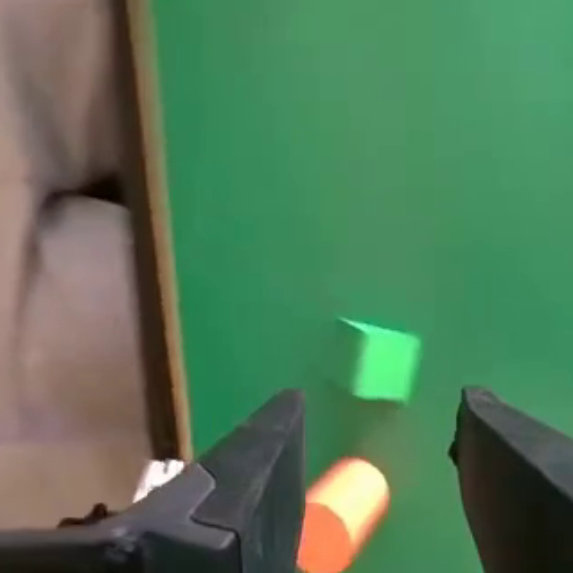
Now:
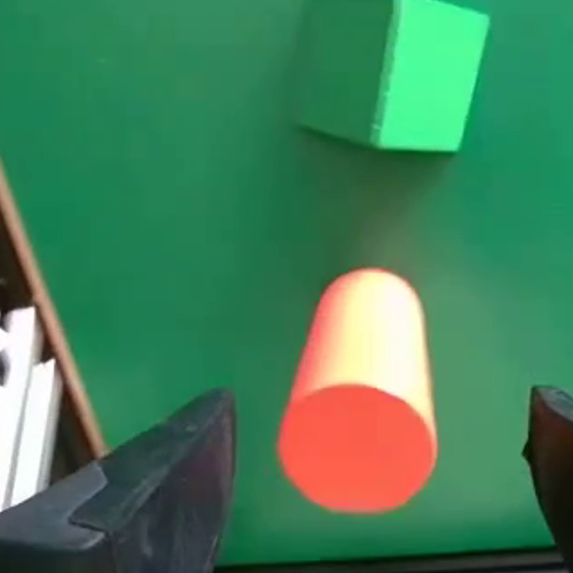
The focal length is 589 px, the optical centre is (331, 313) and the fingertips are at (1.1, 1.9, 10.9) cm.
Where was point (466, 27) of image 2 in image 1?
[405, 343]
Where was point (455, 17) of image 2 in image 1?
[398, 338]
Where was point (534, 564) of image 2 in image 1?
out of view
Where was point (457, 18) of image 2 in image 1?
[399, 339]
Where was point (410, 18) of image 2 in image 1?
[374, 336]
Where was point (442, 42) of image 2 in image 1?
[391, 349]
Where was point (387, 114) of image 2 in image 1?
[362, 378]
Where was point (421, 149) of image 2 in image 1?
[381, 399]
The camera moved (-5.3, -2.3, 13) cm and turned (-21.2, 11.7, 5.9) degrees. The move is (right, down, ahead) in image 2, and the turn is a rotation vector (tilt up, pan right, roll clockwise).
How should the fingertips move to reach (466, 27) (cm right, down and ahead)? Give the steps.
In image 1: (405, 343)
Lens distortion: small
With the camera's turn undone = (405, 343) rotated by (21.2, -11.7, -5.9) degrees = (275, 116)
Shift in x = 275 − 466 = -191 px
Pixels from centre = 275 − 331 = -56 px
Depth = (focal length × move right − pixels from centre × move ahead) / shift = (589 × (-5.3) − (-56) × 13) / (-191) = (-3121.7 − (-728)) / (-191) = -2393.7 / (-191) = 12.5 cm
Right of the camera = (x − centre x) × depth / focal length = (466 − 331) × 12.5 / 589 = 2.9 cm
Down from the camera = (y − centre y) × depth / focal length = (27 − 313) × 12.5 / 589 = -6.1 cm
From the fingertips = (right, down, depth) − fingertips = (2.9, -6.1, 12.5) − (1.1, 1.9, 10.9) = (1.8, -8.0, 1.6) cm
Between the fingers? no
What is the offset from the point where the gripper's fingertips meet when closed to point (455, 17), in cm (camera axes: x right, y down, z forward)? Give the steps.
In image 1: (398, 338)
Lens distortion: small
With the camera's turn undone = (398, 338) rotated by (21.2, -11.7, -5.9) degrees = (267, 112)
Shift in x = 267 − 455 = -188 px
Pixels from centre = 267 − 331 = -64 px
Depth = (focal length × move right − pixels from centre × move ahead) / shift = (589 × (-5.3) − (-64) × 13) / (-188) = (-3121.7 − (-832)) / (-188) = -2289.7 / (-188) = 12.2 cm
Right of the camera = (x − centre x) × depth / focal length = (455 − 331) × 12.2 / 589 = 2.6 cm
Down from the camera = (y − centre y) × depth / focal length = (17 − 313) × 12.2 / 589 = -6.1 cm
From the fingertips = (right, down, depth) − fingertips = (2.6, -6.1, 12.2) − (1.1, 1.9, 10.9) = (1.5, -8.0, 1.3) cm
Between the fingers? no
